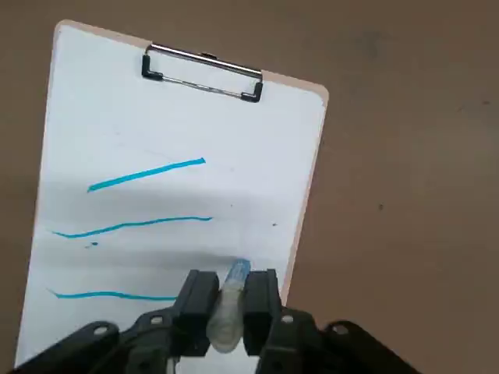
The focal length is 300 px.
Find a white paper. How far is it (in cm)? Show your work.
Pixel: (117, 124)
Opposite edges: (38, 194), (297, 225)
Apparent size = sqrt((297 - 38)^2 + (225 - 194)^2) = 261 px
Actual size: about 21.6 cm
Distance = focal length * actual size / apparent size = 300 * 21.6 / 261 = 24.8 cm
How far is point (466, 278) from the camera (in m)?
0.351
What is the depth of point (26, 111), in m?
0.219
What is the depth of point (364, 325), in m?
0.324
